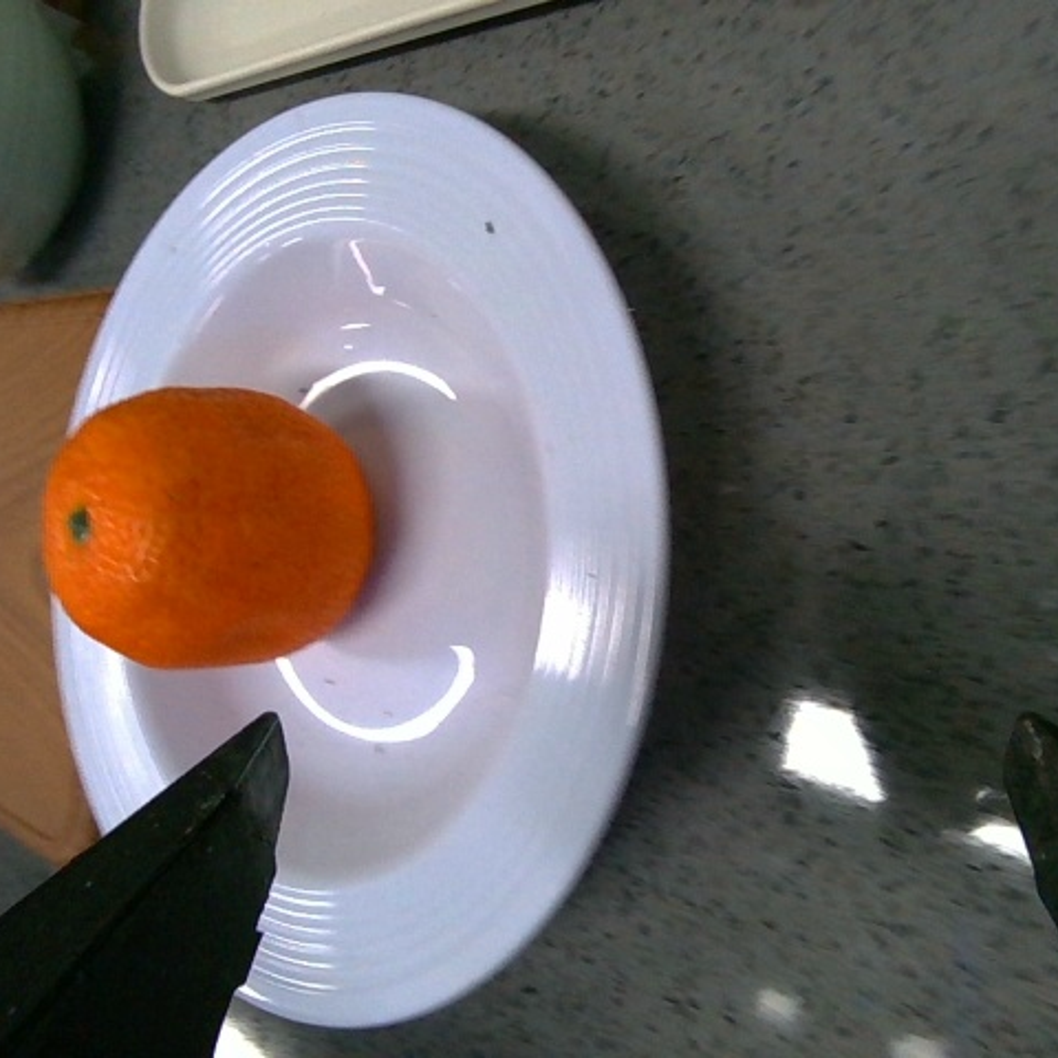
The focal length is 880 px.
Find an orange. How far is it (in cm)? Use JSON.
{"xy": [210, 512], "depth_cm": 19.1}
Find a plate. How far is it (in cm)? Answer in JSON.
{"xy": [371, 263], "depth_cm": 22.3}
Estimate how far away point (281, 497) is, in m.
0.204
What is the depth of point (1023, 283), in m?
0.151
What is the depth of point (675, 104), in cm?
19.4
